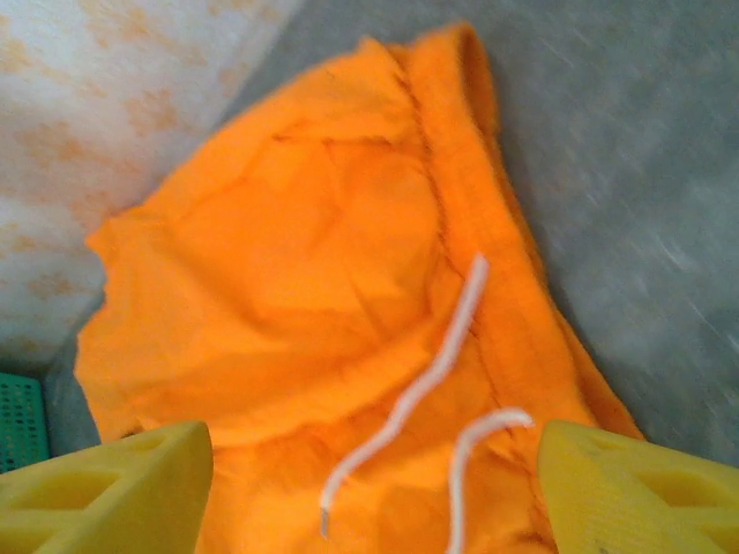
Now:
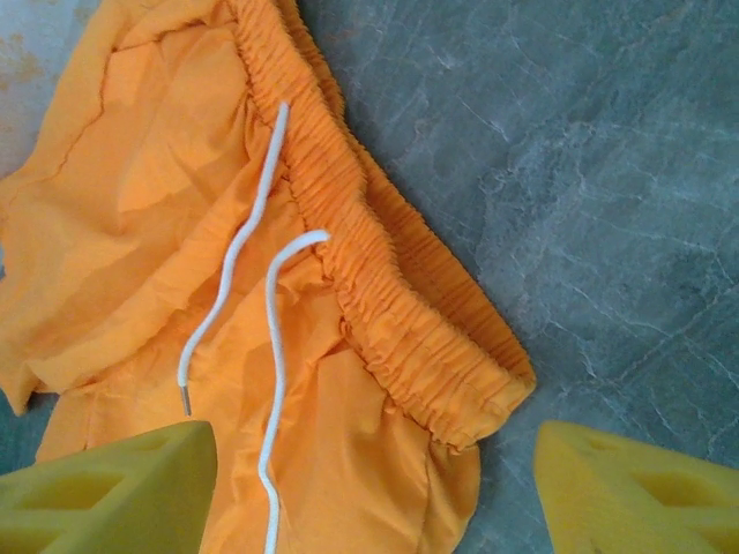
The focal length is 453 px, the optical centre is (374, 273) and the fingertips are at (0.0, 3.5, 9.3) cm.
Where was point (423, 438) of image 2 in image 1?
out of view
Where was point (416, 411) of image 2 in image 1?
out of view
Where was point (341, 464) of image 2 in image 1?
out of view
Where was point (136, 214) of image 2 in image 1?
[286, 312]
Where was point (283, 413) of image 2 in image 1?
out of view
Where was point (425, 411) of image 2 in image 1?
out of view
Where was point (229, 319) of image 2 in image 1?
[394, 461]
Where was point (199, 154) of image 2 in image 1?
[377, 284]
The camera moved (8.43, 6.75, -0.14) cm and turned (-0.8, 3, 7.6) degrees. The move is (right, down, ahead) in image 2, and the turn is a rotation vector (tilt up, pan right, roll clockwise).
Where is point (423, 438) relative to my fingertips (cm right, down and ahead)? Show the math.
In image 1: out of view, so can't triangulate
Depth by eye ≈ 17.4 cm
Right of the camera = (x − centre x) × depth ÷ focal length = (423 − 374) × 17.4 ÷ 453 = 1.9 cm
Down from the camera = (y − centre y) × depth ÷ focal length = (438 − 273) × 17.4 ÷ 453 = 6.3 cm
From the fingertips = (right, down, depth) − fingertips = (1.9, 6.3, 17.4) − (0.0, 3.5, 9.3) = (1.9, 2.8, 8.1) cm
Is that point where the fingertips would close? no
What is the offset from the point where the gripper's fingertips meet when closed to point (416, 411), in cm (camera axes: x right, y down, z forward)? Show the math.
In image 1: out of view, so can't triangulate
Depth by eye ≈ 17.6 cm
Right of the camera = (x − centre x) × depth ÷ focal length = (416 − 374) × 17.6 ÷ 453 = 1.6 cm
Down from the camera = (y − centre y) × depth ÷ focal length = (411 − 273) × 17.6 ÷ 453 = 5.4 cm
From the fingertips = (right, down, depth) − fingertips = (1.6, 5.4, 17.6) − (0.0, 3.5, 9.3) = (1.6, 1.9, 8.3) cm
Is that point where the fingertips would close? no
